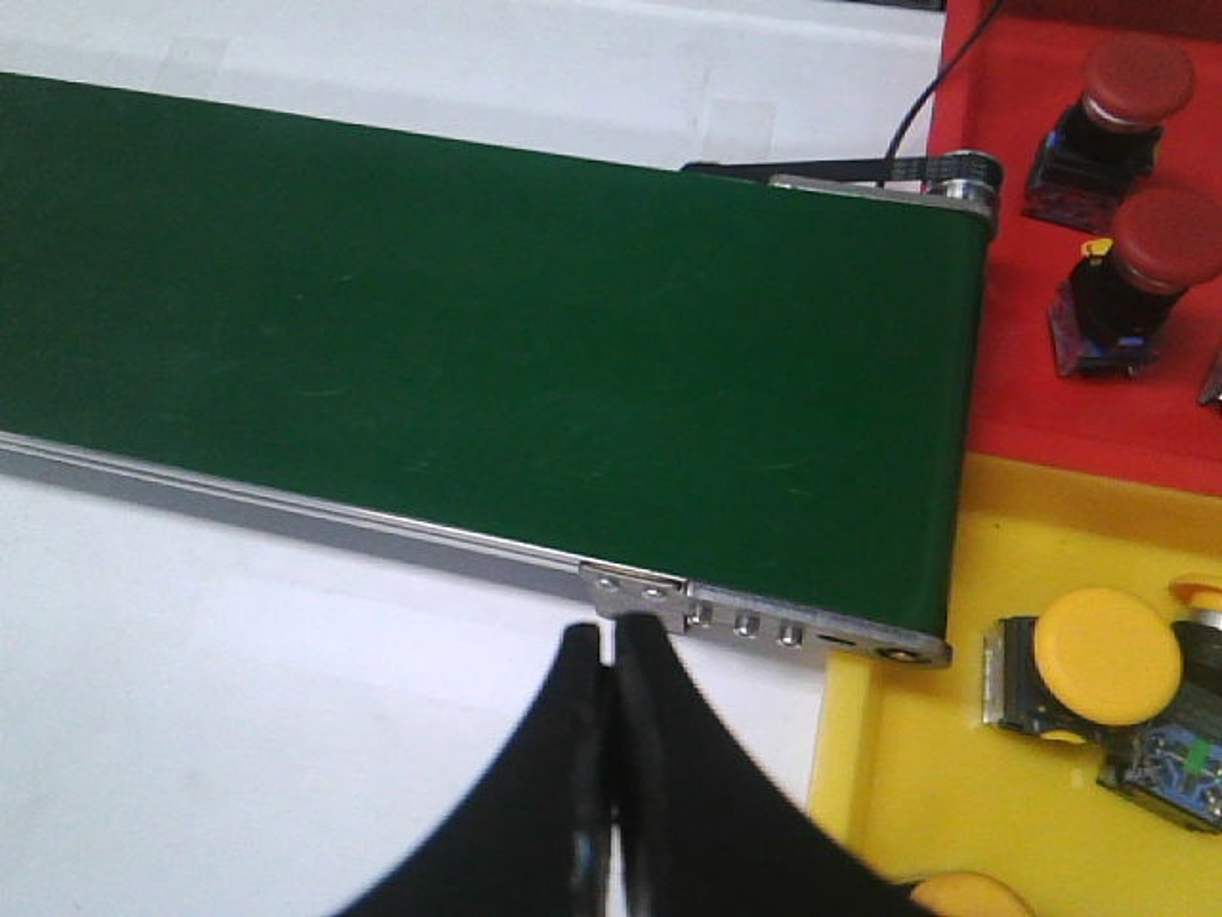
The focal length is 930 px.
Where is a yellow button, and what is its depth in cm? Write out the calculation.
Position in the image: (1110, 663)
Edges: (1062, 702), (1153, 611)
Size in the image = √((1153 − 1062)² + (702 − 611)²) = 129 px
Actual size ≈ 3.6 cm
Distance from the camera = focal length × actual size / size in the image = 930 × 3.6 / 129 = 26.0 cm
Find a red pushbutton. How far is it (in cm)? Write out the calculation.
Position in the image: (1169, 228)
Edges: (1166, 188), (1166, 291)
Size in the image = 291 − 188 = 103 px
Actual size ≈ 3.5 cm
Distance from the camera = focal length × actual size / size in the image = 930 × 3.5 / 103 = 31.6 cm
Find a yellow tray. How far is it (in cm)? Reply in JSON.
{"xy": [927, 791], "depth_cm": 31.9}
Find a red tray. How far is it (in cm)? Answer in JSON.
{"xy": [1142, 428], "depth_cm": 36.2}
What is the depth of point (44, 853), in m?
0.341
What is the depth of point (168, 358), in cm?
33.3
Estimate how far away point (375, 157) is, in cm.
35.7
